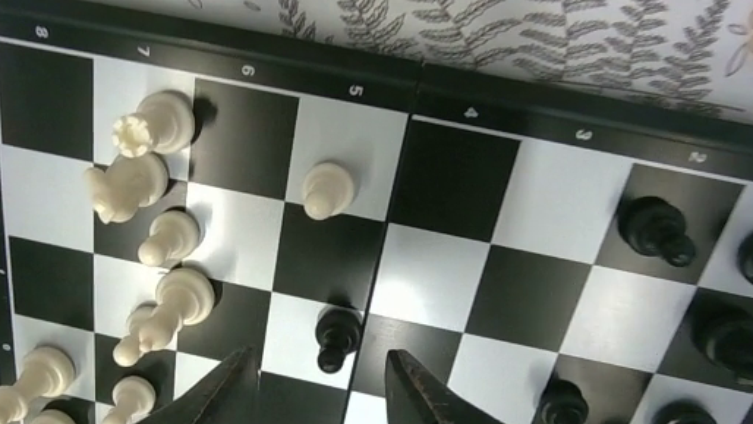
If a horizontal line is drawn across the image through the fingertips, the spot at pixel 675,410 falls below it.
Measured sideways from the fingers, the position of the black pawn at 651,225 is 9.3 cm right.
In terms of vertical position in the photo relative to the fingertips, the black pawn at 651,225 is further up.
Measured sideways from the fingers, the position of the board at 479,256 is 5.0 cm right.
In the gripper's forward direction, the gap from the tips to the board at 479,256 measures 4.1 cm.
